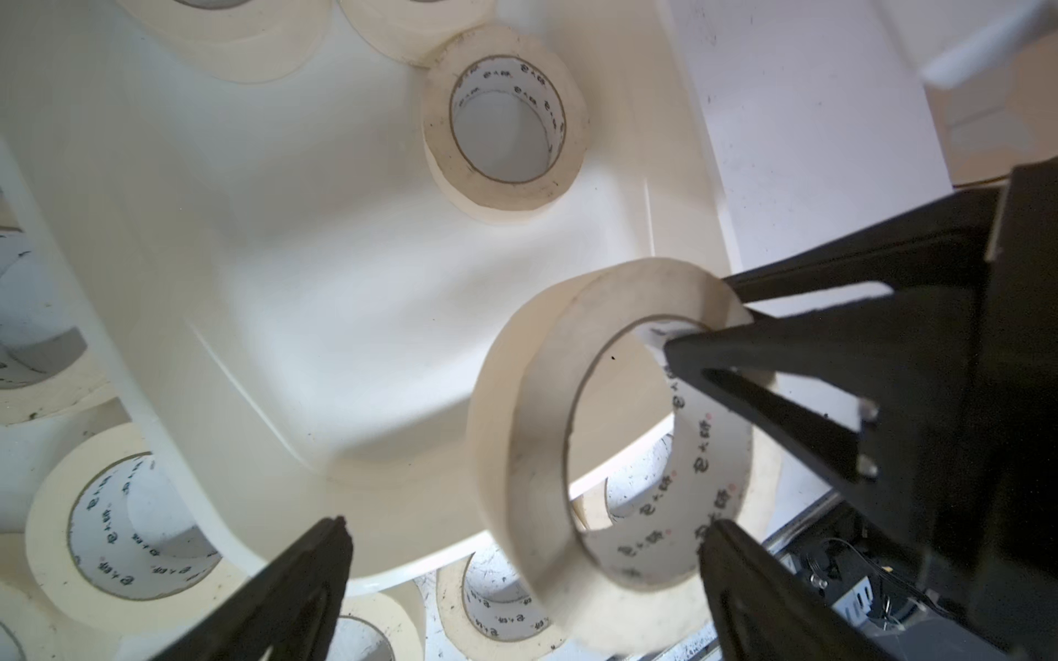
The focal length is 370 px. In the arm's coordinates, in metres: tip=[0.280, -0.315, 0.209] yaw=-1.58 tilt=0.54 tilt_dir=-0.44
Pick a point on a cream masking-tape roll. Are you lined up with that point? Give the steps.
Cream masking-tape roll: at (127, 565)
Going straight down, the gripper lands at: (465, 405)
Gap right in the image: about -0.204 m
Gap up in the image: about -0.081 m
Image right, in the arm's axes = (cos(yaw), sin(yaw)) = (cos(-1.58), sin(-1.58)) = (-0.009, -1.000)
Image up, in the arm's axes = (-sin(yaw), cos(yaw)) = (1.000, -0.009)
Move = gap right * image right + gap up * image up = -0.204 * (-0.009, -1.000) + (-0.081) * (1.000, -0.009) = (-0.079, 0.205) m
Target = tip + move = (0.280, -0.315) + (-0.079, 0.205) = (0.201, -0.110) m
Length of the move = sqrt((-0.079)^2 + 0.205^2) = 0.220 m
Lined up (within 0.02 m)? 0.220 >= 0.02, so no
